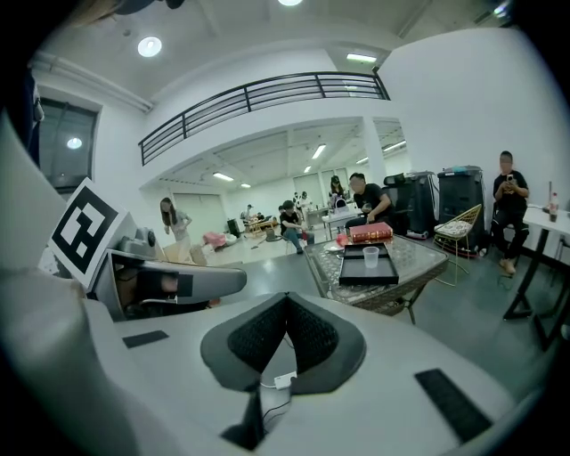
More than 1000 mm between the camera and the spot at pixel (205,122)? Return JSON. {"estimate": true}
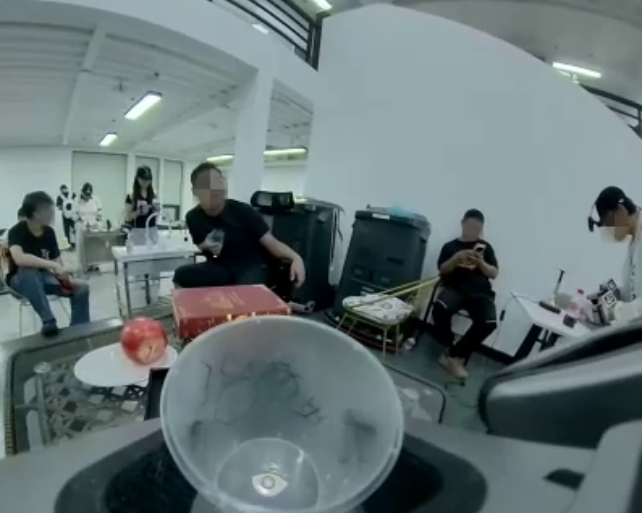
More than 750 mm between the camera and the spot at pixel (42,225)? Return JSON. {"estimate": true}
